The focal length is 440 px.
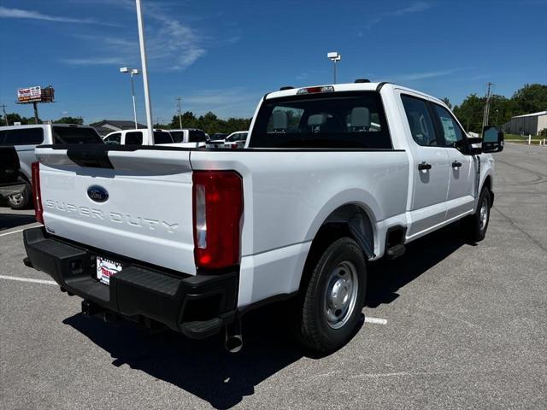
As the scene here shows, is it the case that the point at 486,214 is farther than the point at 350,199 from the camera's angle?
Yes

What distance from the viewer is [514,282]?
472 centimetres

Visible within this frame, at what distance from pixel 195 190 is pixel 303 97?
2.72 m

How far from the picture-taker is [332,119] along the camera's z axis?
4.45m

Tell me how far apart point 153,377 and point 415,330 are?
2103mm

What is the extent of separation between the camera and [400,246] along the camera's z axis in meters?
3.89

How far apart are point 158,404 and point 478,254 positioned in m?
4.76

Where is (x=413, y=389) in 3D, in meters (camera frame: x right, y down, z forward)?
(0.89, 1.18, 2.79)

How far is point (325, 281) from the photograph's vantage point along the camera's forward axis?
9.77ft

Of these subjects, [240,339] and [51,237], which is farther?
[51,237]

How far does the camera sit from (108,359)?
3.26 metres

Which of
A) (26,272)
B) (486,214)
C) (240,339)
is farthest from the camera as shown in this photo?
(486,214)

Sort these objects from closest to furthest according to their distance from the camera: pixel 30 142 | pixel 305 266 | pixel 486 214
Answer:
1. pixel 305 266
2. pixel 486 214
3. pixel 30 142

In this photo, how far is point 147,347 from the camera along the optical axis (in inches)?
136

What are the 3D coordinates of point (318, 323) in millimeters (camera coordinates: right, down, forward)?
(307, 811, 2988)

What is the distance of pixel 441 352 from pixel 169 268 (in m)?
2.13

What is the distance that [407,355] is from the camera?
320 cm

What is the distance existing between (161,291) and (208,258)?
0.99 ft

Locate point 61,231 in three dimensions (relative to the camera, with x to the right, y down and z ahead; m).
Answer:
(-1.57, 0.20, 3.23)

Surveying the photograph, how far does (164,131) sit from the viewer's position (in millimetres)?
19188

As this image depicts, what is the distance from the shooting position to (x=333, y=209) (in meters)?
2.91

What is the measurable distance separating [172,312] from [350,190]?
1.52 meters

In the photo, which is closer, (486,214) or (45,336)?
(45,336)
